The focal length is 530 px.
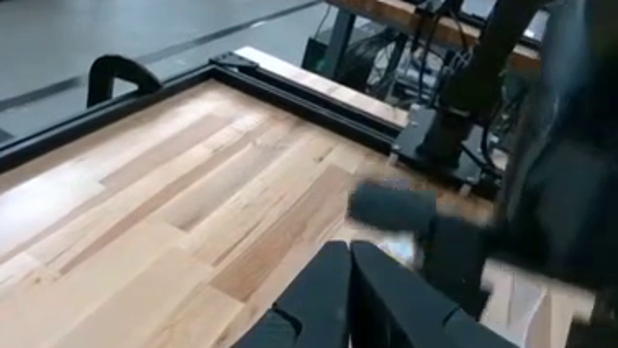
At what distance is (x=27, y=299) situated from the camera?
0.412 m

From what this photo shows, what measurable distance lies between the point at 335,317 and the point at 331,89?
2.829ft

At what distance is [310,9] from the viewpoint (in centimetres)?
474.7

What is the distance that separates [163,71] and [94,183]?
2.538 metres

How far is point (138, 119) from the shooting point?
68.0cm

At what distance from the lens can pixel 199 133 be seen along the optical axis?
0.689m

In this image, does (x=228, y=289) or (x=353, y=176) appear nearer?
(x=228, y=289)

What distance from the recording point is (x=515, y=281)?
1.947ft

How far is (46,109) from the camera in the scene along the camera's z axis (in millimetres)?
2326

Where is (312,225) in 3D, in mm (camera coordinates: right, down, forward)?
(3, 57, 585)

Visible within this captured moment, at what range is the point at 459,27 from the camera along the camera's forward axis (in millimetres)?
1613

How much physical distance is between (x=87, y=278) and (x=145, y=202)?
118mm

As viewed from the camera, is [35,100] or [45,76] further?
[45,76]

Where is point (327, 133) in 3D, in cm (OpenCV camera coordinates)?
(2.6, -5.9, 78.4)

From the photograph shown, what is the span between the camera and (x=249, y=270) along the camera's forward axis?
1.647 ft

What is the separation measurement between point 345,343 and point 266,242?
477 mm

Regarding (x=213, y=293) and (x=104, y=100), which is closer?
(x=213, y=293)

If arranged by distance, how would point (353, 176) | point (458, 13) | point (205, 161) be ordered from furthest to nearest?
point (458, 13), point (353, 176), point (205, 161)

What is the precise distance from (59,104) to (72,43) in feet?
2.396

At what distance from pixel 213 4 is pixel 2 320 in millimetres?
4080

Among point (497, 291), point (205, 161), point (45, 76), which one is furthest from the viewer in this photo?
point (45, 76)

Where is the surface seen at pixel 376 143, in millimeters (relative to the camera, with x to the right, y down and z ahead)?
(98, -44, 779)

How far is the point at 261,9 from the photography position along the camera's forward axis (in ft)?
14.420
